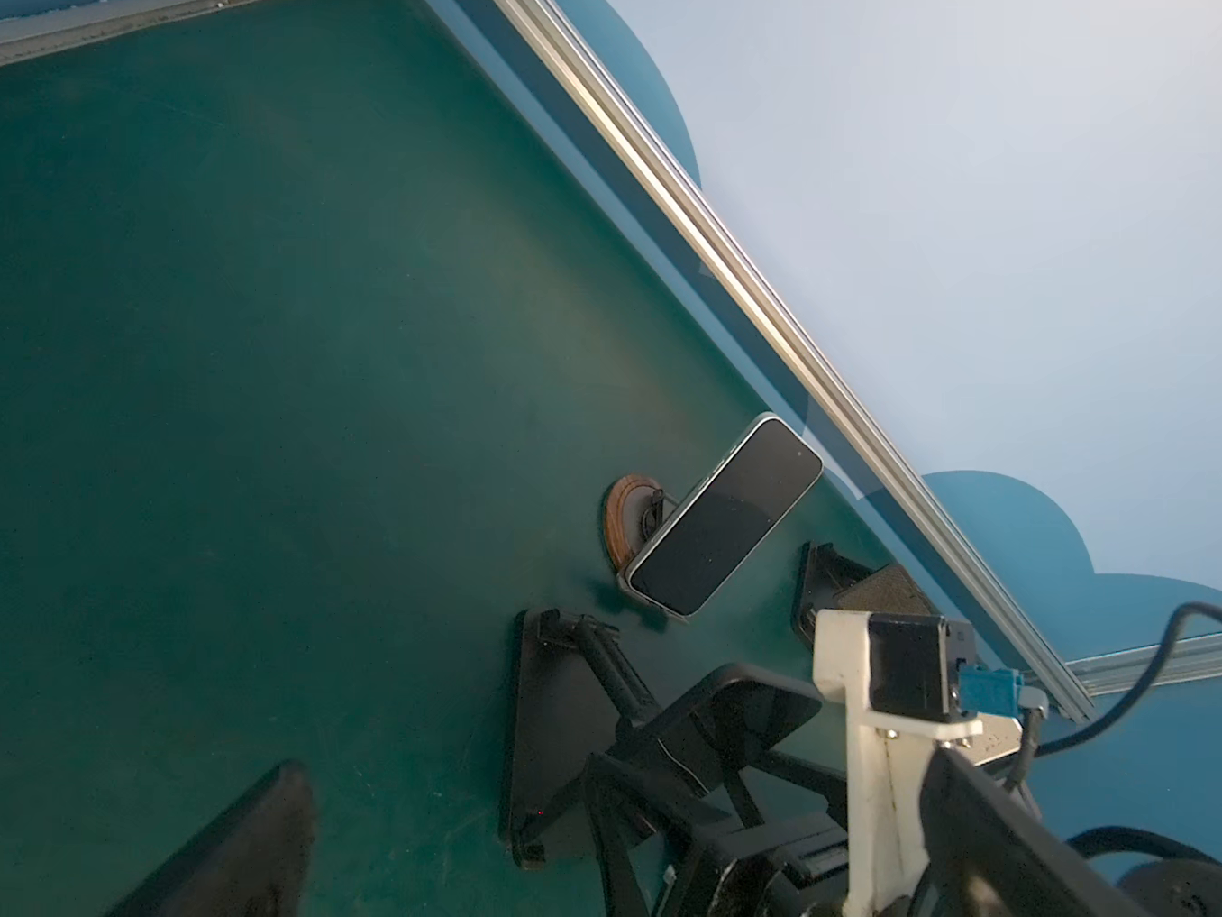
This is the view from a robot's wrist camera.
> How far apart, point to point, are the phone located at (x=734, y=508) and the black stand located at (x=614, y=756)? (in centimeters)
17.8
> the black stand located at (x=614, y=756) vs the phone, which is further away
phone
